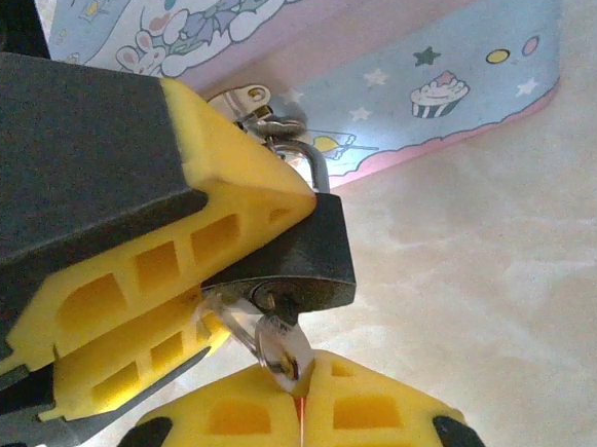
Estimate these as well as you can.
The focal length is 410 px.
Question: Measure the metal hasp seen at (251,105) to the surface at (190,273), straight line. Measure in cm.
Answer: Best guess: 5.5 cm.

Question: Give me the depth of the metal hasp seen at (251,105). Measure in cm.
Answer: 10.9 cm, roughly.

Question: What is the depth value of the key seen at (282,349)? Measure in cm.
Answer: The key seen at (282,349) sits about 8.0 cm away.

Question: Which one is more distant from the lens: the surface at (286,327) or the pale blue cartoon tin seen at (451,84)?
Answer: The pale blue cartoon tin seen at (451,84) is further away.

